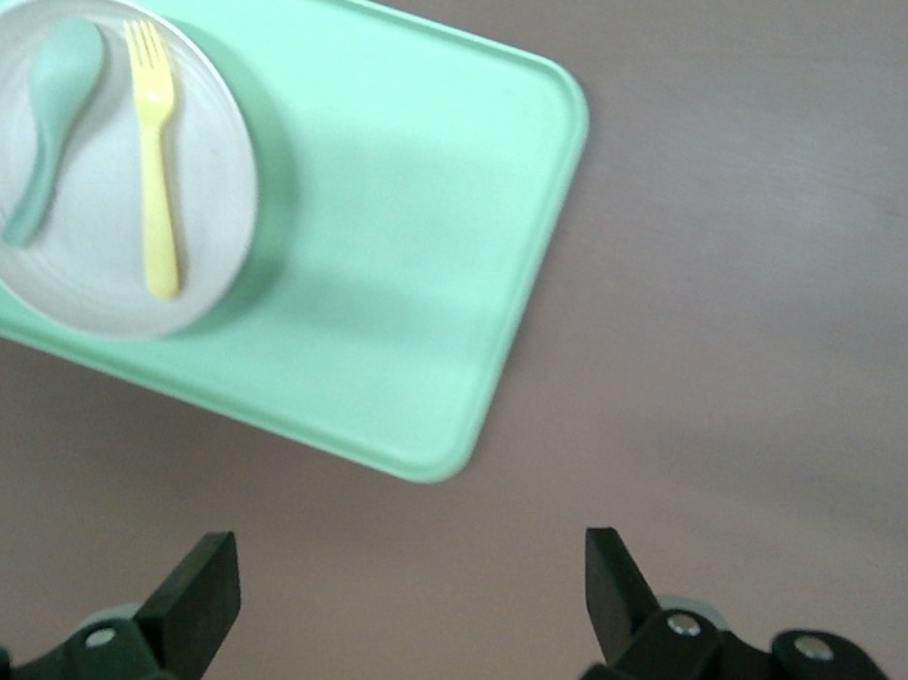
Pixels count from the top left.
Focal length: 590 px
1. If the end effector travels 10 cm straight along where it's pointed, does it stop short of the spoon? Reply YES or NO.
YES.
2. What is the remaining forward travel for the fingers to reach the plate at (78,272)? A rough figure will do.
I'd say 23 cm.
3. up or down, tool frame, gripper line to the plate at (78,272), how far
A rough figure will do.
7 cm up.
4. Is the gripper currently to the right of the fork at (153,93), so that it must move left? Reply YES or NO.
YES.
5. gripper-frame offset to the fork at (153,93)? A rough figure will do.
It's 16 cm left, 17 cm up and 20 cm forward in the gripper's frame.
